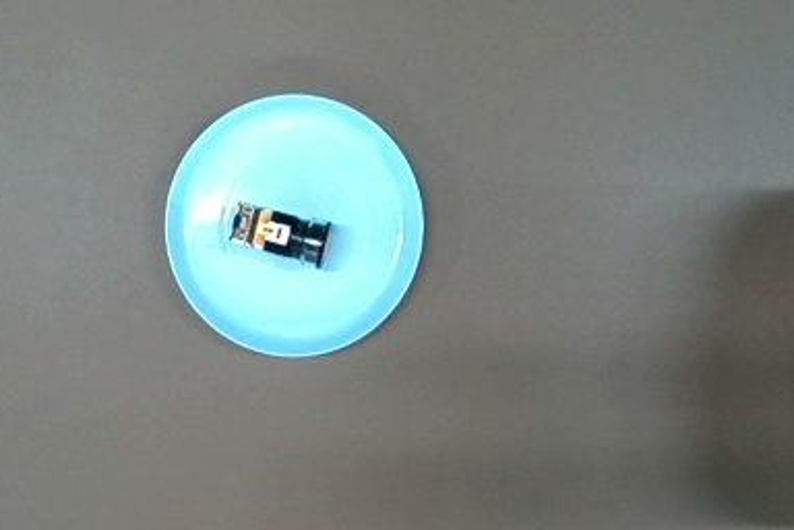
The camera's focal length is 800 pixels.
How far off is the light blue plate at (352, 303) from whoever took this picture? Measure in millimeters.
593 millimeters
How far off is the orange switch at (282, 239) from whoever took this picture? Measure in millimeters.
557 millimeters
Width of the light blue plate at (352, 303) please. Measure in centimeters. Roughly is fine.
19 centimeters
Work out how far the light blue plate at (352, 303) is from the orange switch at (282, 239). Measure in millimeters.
75 millimeters
